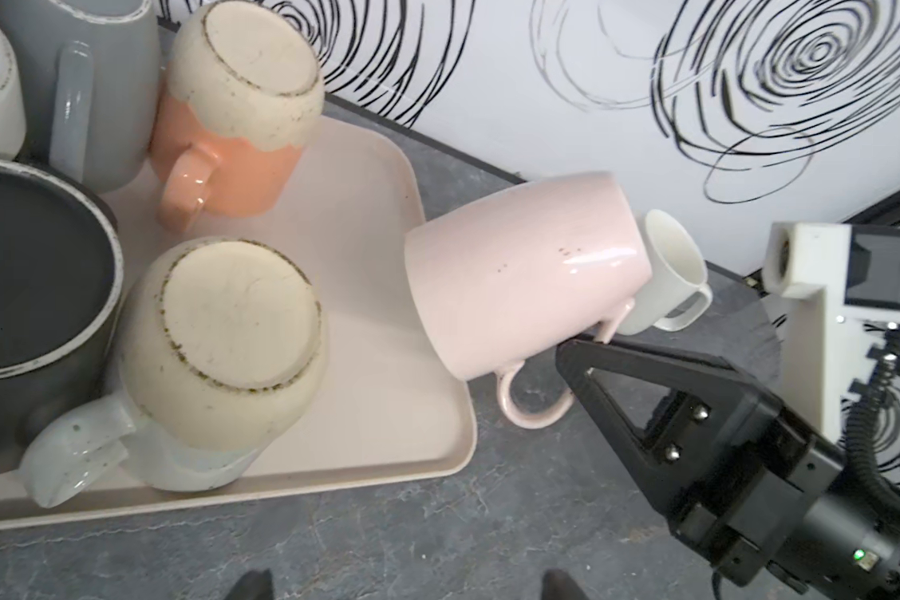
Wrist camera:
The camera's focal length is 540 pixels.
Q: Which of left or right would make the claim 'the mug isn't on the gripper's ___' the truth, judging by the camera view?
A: left
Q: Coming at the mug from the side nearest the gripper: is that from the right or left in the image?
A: left
